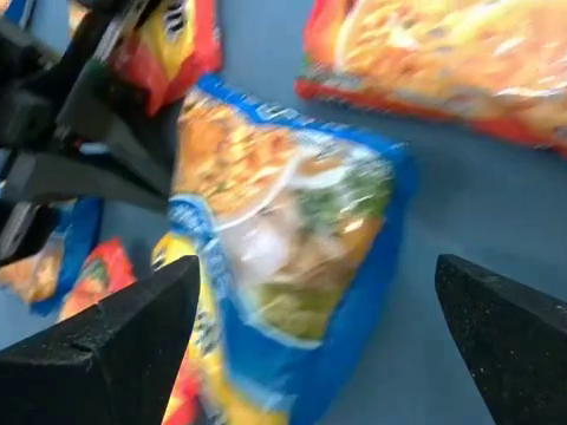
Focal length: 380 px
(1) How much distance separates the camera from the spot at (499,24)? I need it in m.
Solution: Maybe 0.093 m.
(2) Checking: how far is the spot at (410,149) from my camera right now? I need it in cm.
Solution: It's roughly 13.7 cm from the lens.
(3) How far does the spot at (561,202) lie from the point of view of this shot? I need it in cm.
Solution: Looks like 10.7 cm.
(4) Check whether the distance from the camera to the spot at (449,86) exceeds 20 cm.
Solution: No
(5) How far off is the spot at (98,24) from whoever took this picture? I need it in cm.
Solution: Its depth is about 17.9 cm.
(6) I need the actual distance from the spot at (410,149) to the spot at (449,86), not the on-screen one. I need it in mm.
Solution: It comes to 35 mm.
